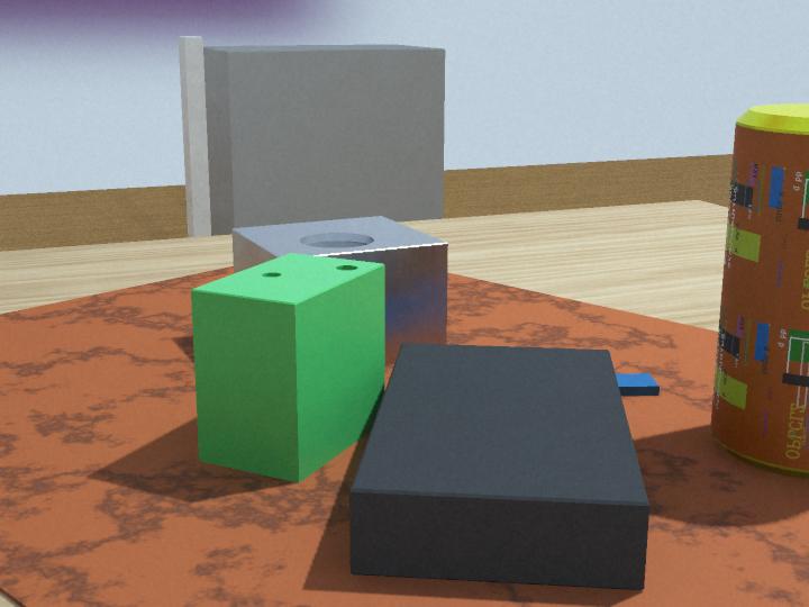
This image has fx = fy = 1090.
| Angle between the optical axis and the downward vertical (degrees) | 75 |
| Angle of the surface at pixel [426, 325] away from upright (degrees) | 0 |
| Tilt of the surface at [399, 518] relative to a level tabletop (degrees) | 90 |
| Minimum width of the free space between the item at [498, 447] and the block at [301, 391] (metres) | 0.004 |
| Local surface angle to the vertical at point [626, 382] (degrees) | 88 |
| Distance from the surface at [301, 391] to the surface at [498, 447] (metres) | 0.072 |
